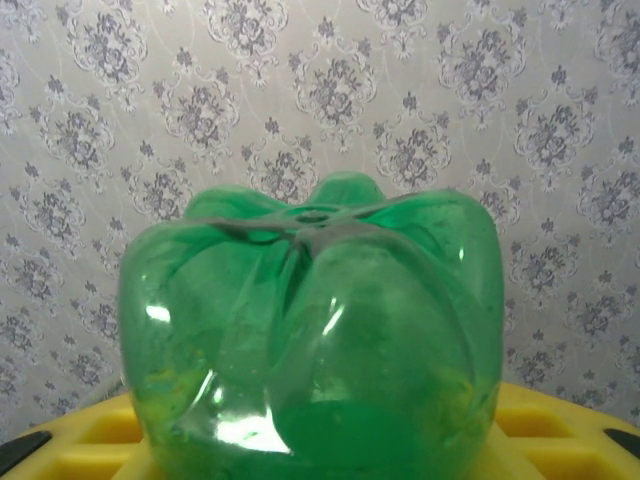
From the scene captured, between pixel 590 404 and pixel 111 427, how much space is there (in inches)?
21.44

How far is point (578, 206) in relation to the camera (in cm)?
34.8

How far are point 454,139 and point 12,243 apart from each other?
44.3 cm

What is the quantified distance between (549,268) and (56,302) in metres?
0.52

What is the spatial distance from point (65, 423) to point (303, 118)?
0.29 meters

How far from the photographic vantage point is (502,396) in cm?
7.4

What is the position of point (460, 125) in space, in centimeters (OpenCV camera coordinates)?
(11.6, -9.6, 32.3)

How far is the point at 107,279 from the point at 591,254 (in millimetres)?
486

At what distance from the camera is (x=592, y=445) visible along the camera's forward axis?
58 mm

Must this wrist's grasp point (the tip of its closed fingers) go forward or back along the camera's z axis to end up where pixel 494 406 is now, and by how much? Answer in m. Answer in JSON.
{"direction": "back", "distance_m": 0.022}

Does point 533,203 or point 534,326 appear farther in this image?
point 534,326

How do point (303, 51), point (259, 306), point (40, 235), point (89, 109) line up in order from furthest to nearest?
point (40, 235) → point (89, 109) → point (303, 51) → point (259, 306)

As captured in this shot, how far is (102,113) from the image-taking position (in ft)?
1.10

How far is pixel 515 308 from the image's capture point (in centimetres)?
40.0

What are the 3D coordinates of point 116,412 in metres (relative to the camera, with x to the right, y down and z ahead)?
(-0.037, 0.031, 0.069)

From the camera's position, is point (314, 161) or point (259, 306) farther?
point (314, 161)

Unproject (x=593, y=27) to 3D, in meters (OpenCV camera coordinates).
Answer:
(0.202, -0.158, 0.287)

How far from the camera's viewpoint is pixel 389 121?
325 millimetres

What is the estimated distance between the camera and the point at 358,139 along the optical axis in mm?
333

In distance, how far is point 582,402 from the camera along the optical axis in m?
0.45

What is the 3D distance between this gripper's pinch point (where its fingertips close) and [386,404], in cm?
4.0

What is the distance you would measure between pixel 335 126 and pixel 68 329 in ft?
1.24

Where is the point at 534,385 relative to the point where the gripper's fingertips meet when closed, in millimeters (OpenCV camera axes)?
(243, 131, 350)

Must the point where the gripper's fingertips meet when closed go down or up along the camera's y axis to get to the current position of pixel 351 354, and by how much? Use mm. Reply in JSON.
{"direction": "up", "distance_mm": 19}

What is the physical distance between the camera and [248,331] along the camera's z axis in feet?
0.19

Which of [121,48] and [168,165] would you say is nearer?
[121,48]

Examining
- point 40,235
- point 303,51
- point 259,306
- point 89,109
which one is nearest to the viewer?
point 259,306
